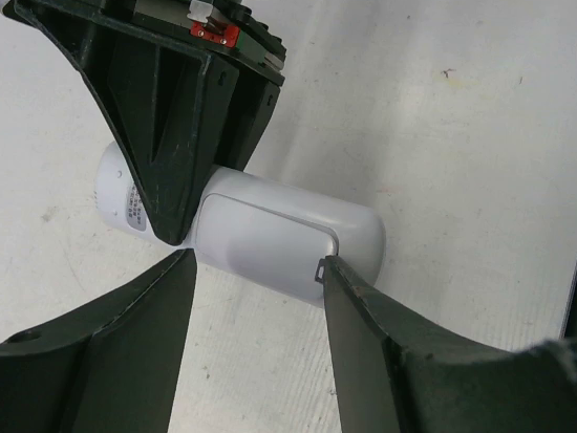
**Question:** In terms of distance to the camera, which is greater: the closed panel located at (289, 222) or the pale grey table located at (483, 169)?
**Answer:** The pale grey table sits farther back.

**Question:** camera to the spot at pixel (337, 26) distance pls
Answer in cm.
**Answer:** 35.3 centimeters or so.

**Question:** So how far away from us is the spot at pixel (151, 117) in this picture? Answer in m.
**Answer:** Estimated at 0.161 meters.

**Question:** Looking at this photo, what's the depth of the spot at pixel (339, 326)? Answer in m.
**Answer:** The camera is 0.113 meters from the spot at pixel (339, 326).

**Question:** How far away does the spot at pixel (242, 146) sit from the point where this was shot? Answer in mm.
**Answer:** I'd estimate 193 millimeters.

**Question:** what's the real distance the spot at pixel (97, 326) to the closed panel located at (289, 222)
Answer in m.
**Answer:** Roughly 0.089 meters in a straight line.

